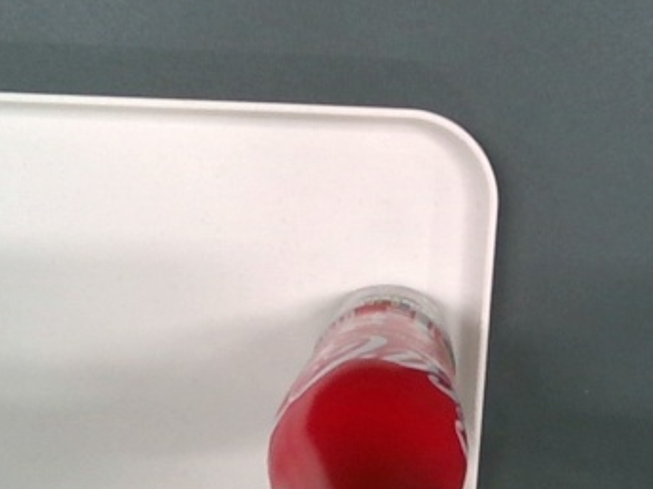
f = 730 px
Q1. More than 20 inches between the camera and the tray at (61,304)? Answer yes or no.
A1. No

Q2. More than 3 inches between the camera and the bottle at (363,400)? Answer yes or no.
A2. Yes

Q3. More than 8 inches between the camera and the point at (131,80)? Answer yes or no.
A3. Yes

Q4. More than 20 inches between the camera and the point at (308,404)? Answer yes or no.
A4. No

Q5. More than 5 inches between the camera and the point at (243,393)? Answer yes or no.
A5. Yes

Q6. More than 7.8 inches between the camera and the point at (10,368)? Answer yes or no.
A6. Yes

